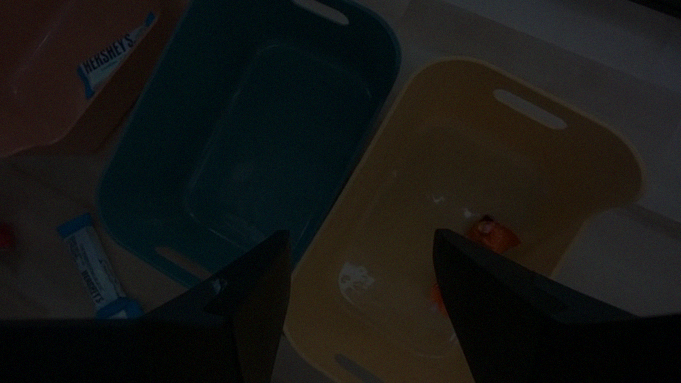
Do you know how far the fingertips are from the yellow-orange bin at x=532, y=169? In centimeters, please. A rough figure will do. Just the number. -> 20
